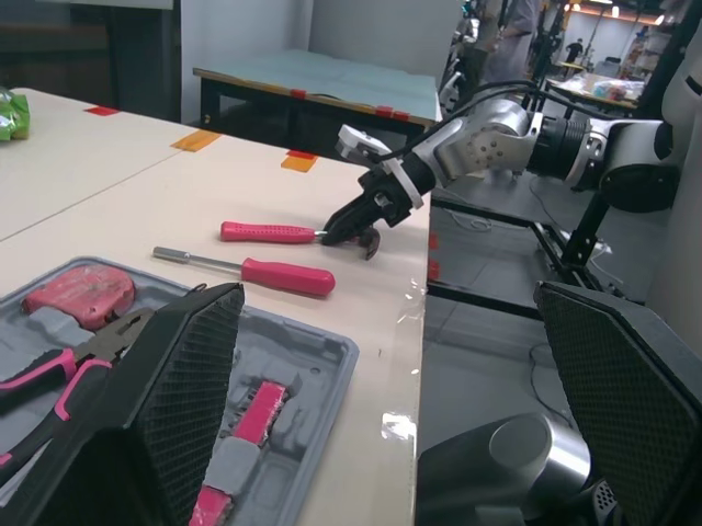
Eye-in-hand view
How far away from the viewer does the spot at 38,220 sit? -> 425 millimetres
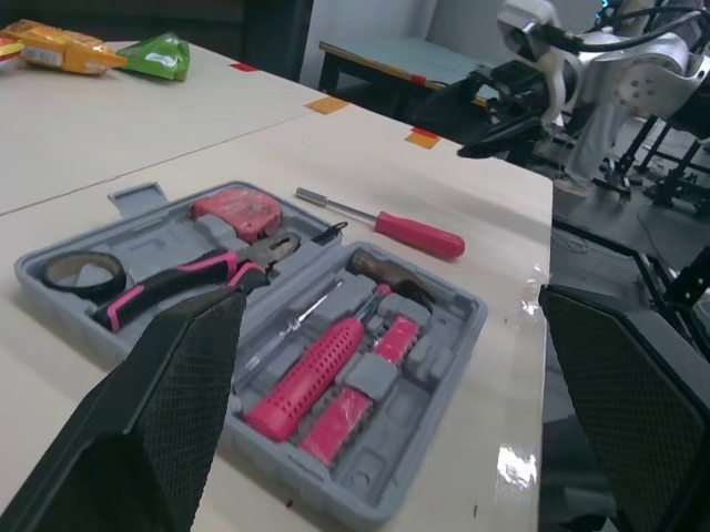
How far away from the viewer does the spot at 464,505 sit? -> 213 millimetres
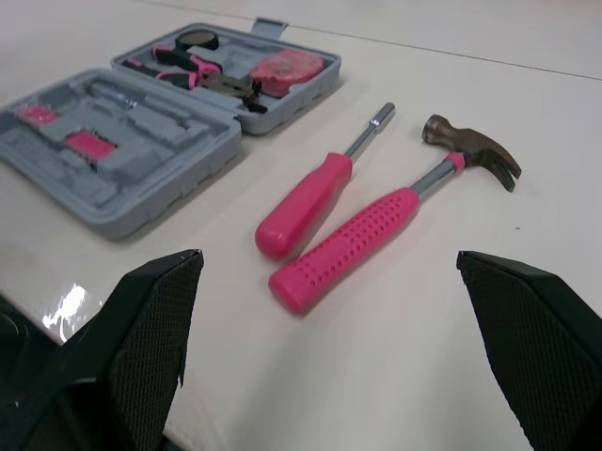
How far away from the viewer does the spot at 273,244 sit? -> 189 millimetres
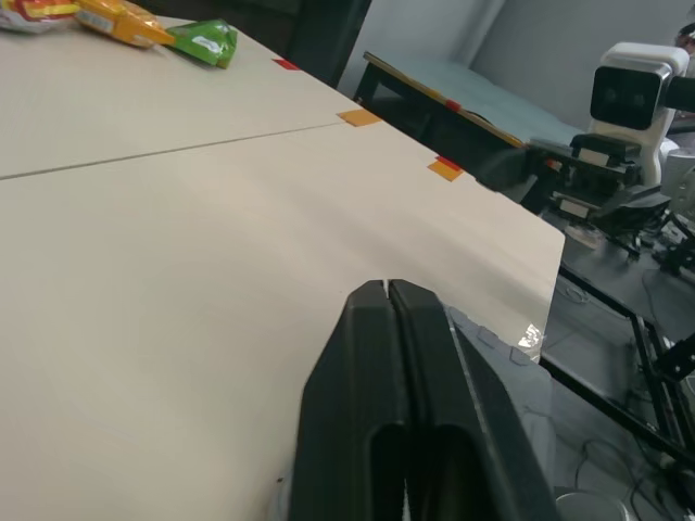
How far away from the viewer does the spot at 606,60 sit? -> 274 millimetres
